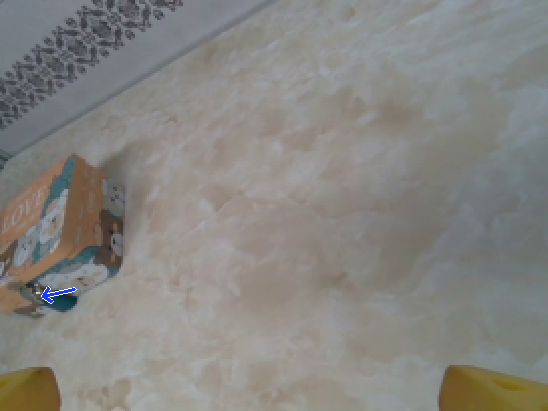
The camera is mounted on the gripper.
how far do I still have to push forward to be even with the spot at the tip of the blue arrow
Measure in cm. 27.7 cm
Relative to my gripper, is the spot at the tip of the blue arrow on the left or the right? Left
